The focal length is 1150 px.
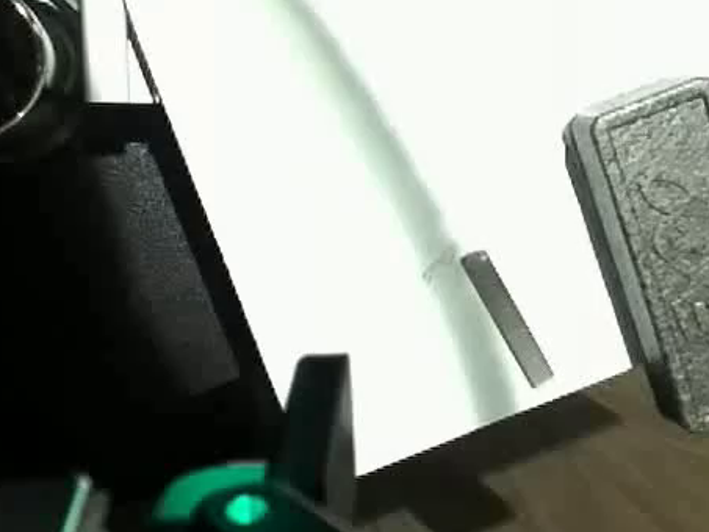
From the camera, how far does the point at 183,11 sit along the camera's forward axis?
16.22 inches

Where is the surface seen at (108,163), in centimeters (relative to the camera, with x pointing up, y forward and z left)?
(4.1, 46.6, 9.6)

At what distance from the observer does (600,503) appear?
853 mm

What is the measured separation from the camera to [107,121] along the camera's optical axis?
0.432 metres

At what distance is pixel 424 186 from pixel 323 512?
1.057 ft

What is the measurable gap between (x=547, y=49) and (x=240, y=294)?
0.481ft

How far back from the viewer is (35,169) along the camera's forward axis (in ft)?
1.530

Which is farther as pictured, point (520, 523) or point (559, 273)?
point (520, 523)

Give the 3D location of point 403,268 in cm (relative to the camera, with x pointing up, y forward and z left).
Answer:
(-0.1, 43.3, -1.9)

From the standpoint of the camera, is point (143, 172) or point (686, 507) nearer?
point (143, 172)

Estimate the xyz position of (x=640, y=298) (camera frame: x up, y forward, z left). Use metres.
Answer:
(-0.012, 0.416, -0.106)

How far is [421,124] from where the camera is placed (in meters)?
0.427

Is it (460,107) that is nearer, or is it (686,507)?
(460,107)

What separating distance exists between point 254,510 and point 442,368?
328 mm

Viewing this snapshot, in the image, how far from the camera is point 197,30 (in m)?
0.413

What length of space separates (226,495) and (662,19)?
0.360m

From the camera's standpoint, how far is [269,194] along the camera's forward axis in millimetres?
424

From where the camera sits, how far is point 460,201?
43.2cm

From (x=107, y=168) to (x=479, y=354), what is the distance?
6.50 inches

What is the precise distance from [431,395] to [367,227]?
6.9 cm

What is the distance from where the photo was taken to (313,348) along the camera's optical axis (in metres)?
0.433
